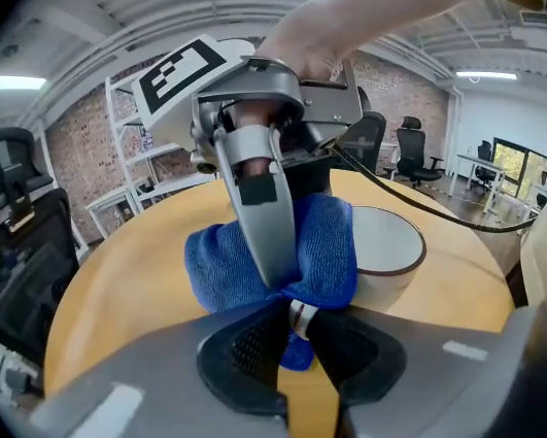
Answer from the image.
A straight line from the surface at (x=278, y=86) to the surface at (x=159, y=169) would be 251 cm long.
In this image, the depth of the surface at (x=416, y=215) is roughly 24 cm.
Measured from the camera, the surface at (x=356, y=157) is 84 cm away.
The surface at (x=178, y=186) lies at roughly 156 cm from the camera.
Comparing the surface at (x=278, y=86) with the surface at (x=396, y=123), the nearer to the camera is the surface at (x=278, y=86).
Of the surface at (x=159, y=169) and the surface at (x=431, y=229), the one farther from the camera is the surface at (x=159, y=169).
